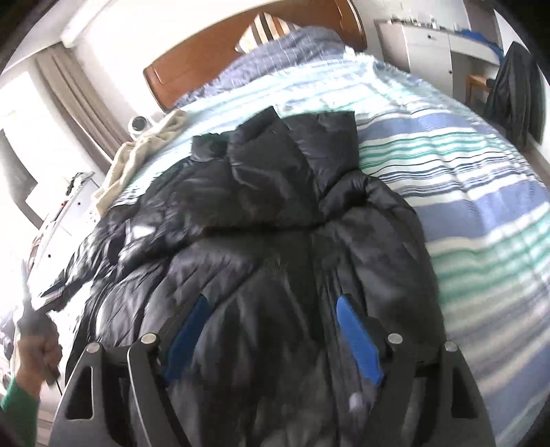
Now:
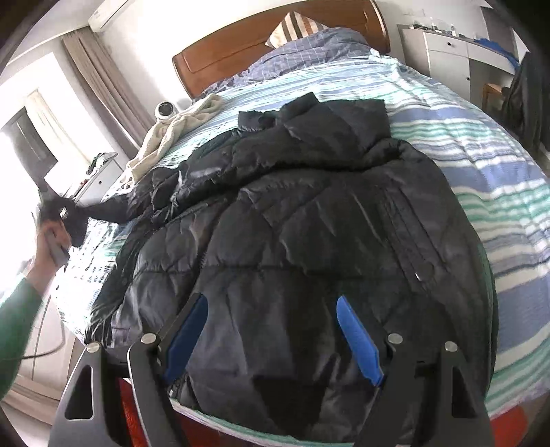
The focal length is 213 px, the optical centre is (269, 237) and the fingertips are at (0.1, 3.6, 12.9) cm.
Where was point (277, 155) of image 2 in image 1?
[212, 212]
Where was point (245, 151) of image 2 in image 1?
[179, 205]
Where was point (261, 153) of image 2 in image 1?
[194, 211]
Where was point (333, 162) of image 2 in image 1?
[274, 223]
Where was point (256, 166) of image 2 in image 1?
[185, 232]
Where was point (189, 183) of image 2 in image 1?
[131, 242]
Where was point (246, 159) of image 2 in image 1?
[176, 221]
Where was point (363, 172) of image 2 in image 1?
[315, 230]
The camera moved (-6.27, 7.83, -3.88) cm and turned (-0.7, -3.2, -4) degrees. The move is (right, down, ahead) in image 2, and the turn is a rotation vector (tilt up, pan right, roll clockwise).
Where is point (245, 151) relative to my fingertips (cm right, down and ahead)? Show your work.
Match in image 1: (179, 205)
Lens distortion: too large to triangulate
Estimated depth ≈ 29.3 cm
Right of the camera ≈ -3.5 cm
Down from the camera ≈ -12.7 cm
Offset = (right, down, depth) − fingertips = (-3.5, -12.7, 29.3) − (0.1, 3.6, 12.9) = (-3.6, -16.3, 16.4) cm
Is that point where the fingertips would close? no
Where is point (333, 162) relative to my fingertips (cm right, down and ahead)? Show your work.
Match in image 1: (274, 223)
Lens distortion: too large to triangulate
Estimated depth ≈ 24.9 cm
Right of the camera ≈ 8.0 cm
Down from the camera ≈ -9.6 cm
Offset = (right, down, depth) − fingertips = (8.0, -9.6, 24.9) − (0.1, 3.6, 12.9) = (7.9, -13.2, 12.0) cm
Is that point where the fingertips would close? no
